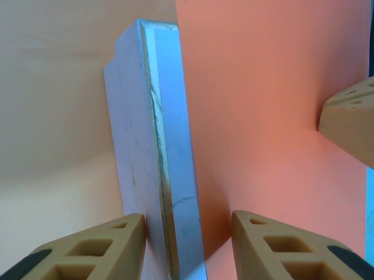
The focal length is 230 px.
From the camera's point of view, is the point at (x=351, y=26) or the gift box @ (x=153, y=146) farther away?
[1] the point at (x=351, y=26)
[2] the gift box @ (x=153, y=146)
1
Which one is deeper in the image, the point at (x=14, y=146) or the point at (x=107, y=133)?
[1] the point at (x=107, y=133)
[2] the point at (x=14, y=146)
1
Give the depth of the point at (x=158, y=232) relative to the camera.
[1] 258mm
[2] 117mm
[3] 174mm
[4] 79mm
4
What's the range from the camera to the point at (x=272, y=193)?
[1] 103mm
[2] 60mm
1
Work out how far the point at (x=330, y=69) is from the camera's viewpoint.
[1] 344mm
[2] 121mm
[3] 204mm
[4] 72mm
2
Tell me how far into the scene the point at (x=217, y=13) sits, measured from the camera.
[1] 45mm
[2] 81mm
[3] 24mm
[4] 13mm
2
